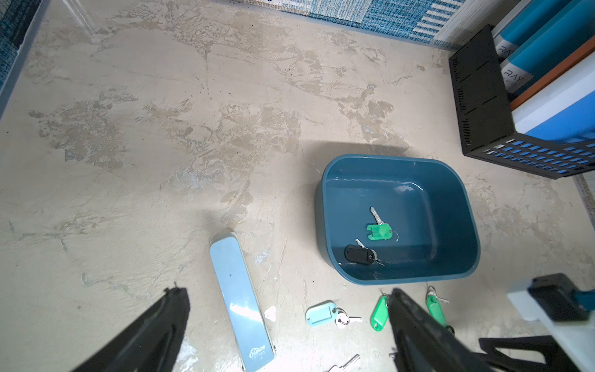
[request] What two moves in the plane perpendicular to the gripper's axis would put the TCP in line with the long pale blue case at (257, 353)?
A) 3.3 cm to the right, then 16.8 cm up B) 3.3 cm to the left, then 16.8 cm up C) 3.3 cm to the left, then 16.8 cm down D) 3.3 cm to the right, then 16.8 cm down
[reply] C
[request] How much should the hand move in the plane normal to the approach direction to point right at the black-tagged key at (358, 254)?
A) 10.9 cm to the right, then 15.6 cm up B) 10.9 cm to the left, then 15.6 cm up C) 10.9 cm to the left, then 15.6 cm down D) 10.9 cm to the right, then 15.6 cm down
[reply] D
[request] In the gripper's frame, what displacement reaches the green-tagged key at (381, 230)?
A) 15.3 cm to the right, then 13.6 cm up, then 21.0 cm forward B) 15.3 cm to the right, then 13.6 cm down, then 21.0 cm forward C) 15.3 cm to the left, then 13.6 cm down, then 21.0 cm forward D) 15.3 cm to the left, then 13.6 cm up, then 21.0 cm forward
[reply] B
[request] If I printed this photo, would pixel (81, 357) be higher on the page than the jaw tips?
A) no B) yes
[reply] A
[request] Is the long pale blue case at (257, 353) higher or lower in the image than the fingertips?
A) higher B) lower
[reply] B
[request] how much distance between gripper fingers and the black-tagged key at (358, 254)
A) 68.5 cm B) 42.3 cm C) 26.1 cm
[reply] C
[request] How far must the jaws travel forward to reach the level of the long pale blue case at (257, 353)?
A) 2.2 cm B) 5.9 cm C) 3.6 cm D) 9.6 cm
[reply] B
